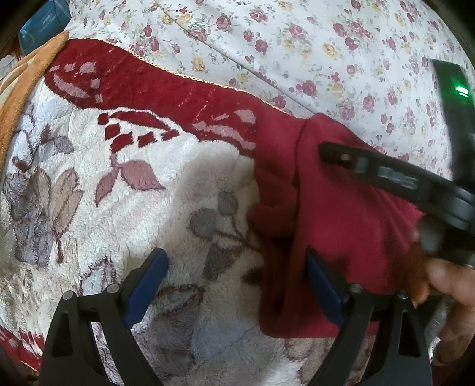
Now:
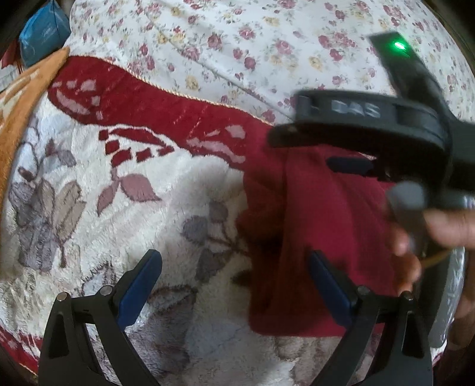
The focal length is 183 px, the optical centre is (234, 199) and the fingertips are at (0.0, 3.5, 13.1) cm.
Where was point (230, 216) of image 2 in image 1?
[240, 208]
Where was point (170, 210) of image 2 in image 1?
[175, 201]
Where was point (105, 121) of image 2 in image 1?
[105, 104]
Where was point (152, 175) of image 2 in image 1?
[155, 162]
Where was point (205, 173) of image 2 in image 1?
[214, 161]
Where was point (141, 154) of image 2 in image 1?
[143, 139]
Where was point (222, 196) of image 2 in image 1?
[231, 185]
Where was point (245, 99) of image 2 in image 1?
[255, 83]
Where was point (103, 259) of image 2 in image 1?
[102, 254]
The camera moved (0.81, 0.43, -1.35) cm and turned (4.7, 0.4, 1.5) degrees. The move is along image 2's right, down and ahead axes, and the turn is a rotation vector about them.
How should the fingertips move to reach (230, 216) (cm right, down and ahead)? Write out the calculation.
In image 1: (240, 208)
Lens distortion: small
Corrected for the turn = (240, 208) rotated by (-4.7, -0.4, -1.5) degrees = (239, 223)
Parallax in x = 239 − 230 = 9 px, too small to triangulate
Depth ≈ 16.2 cm
Right of the camera = (x − centre x) × depth ÷ focal length = (230 − 234) × 16.2 ÷ 183 = -0.4 cm
Down from the camera = (y − centre y) × depth ÷ focal length = (216 − 199) × 16.2 ÷ 183 = 1.5 cm
From the fingertips = (right, down, depth) − fingertips = (-0.4, 1.5, 16.2) − (0.0, 3.5, 13.1) = (-0.4, -2.0, 3.1) cm
Would closing now pinch that exact spot? no
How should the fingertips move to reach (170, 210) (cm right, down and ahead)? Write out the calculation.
In image 1: (175, 201)
Lens distortion: small
Corrected for the turn = (175, 201) rotated by (-4.7, -0.4, -1.5) degrees = (174, 218)
Parallax in y = 218 − 210 = 8 px, too small to triangulate
Depth ≈ 15.3 cm
Right of the camera ≈ -5.7 cm
Down from the camera ≈ 1.0 cm
From the fingertips = (right, down, depth) − fingertips = (-5.7, 1.0, 15.3) − (0.0, 3.5, 13.1) = (-5.7, -2.5, 2.2) cm
Would closing now pinch that exact spot? no
